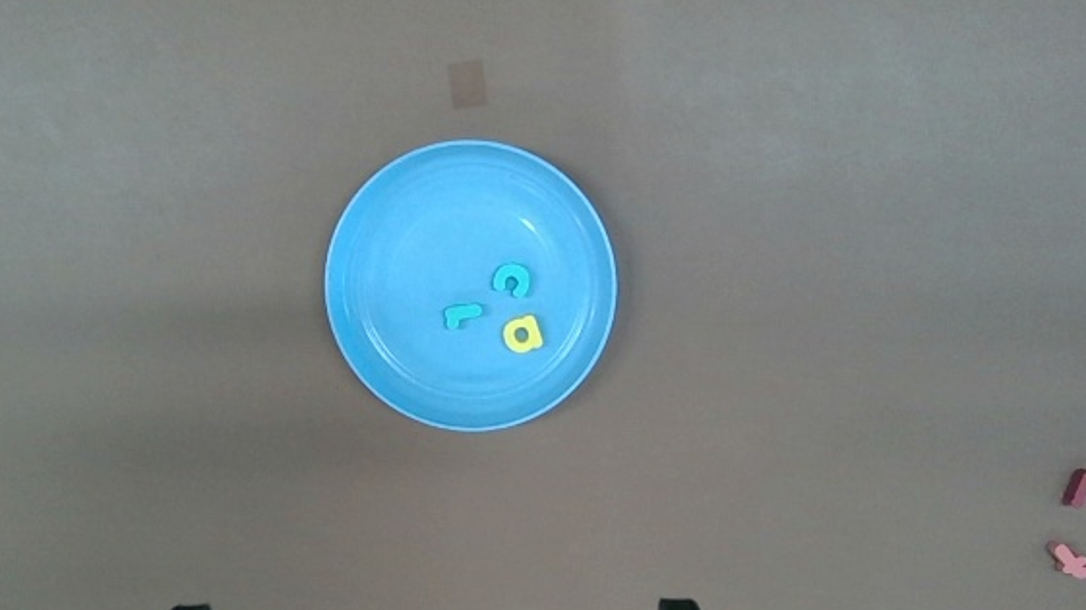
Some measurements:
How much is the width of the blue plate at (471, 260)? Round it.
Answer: 20 centimeters
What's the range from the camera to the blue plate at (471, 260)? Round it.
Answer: 52 centimeters
